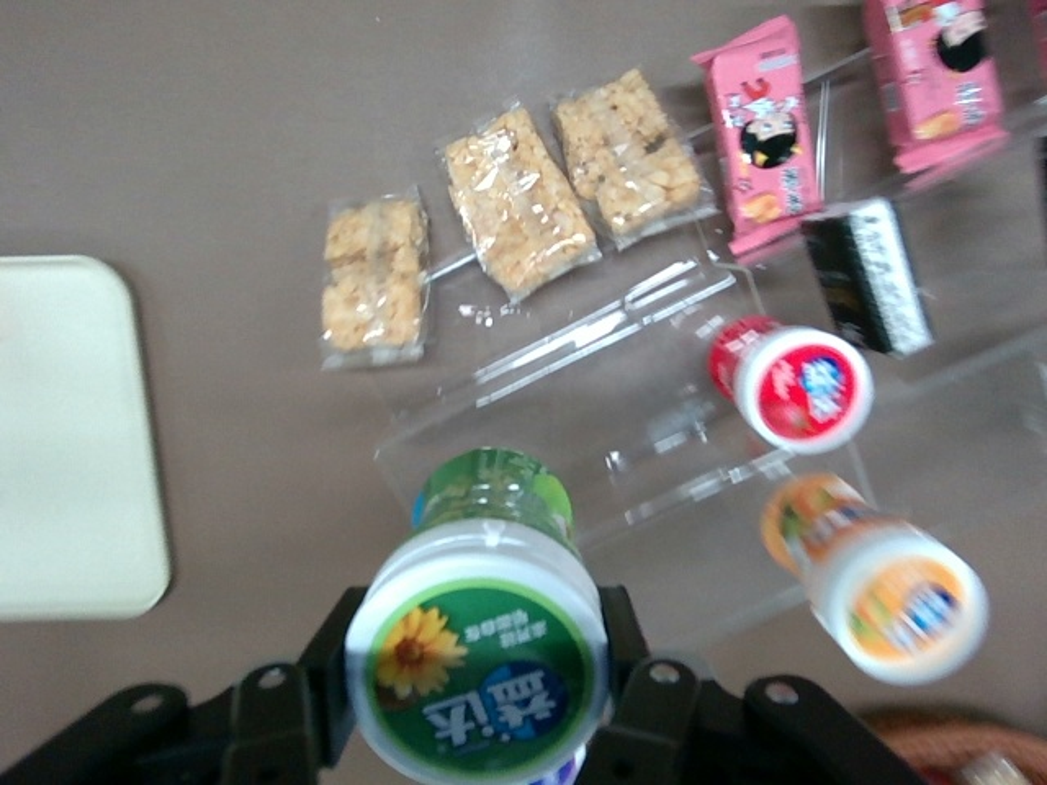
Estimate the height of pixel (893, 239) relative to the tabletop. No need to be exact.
approximately 14 cm
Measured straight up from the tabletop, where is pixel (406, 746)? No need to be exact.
approximately 33 cm
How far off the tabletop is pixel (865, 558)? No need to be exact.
approximately 23 cm
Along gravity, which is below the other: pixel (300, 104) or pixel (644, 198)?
pixel (300, 104)
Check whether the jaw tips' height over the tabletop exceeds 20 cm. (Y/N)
Y
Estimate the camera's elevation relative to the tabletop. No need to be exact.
approximately 44 cm
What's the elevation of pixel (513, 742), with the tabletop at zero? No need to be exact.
approximately 33 cm
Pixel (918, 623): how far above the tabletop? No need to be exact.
approximately 23 cm
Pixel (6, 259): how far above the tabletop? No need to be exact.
approximately 0 cm
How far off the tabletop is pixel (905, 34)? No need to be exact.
approximately 7 cm
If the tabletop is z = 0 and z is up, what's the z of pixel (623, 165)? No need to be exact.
approximately 4 cm
